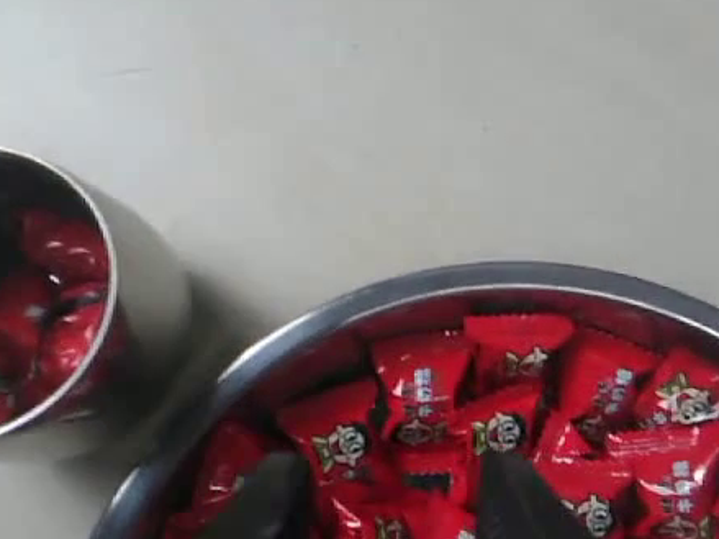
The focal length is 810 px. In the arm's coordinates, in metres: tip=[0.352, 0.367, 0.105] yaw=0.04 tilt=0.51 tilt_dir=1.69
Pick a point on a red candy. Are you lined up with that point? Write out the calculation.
Red candy: pixel (516, 344)
Spot straight below the gripper: (406, 466)
Offset right in the picture ≈ 0.029 m
Offset up in the picture ≈ 0.034 m
Picture right, in the arm's axes = (cos(yaw), sin(yaw)) = (cos(0.04), sin(0.04)) = (0.999, 0.040)
Picture up, in the arm's axes = (-sin(yaw), cos(yaw)) = (-0.040, 0.999)
Move = offset right × picture right + offset up × picture up = 0.029 × (0.999, 0.040) + 0.034 × (-0.040, 0.999) = (0.028, 0.035) m
New position = tip + move = (0.352, 0.367) + (0.028, 0.035) = (0.380, 0.402) m
Length of the move = √(0.028² + 0.035²) = 0.045 m
Lined up (within 0.02 m)? 0.045 ≥ 0.02, so no
